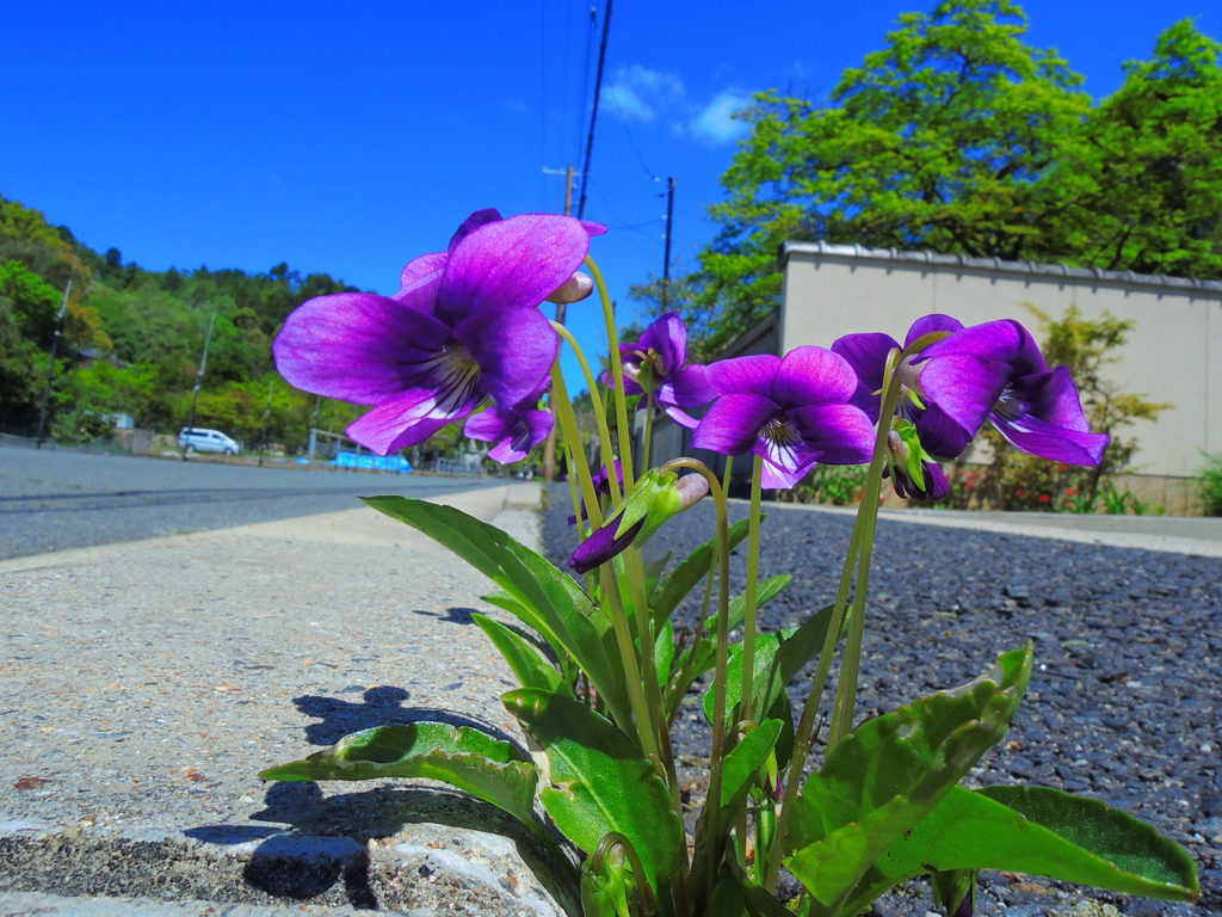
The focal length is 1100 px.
Along the camera's viewing axis, the point at (767, 408) is 6.9 inches out.
Along the camera's viewing axis, the green stem at (835, 620) is 6.7 inches out.
Along the camera's viewing axis, the green leaf at (427, 761) is 6.4 inches out.
Along the camera's viewing axis, the point at (661, 346) is 9.0 inches out.
Along the camera's viewing axis, the point at (795, 369) is 6.8 inches out.
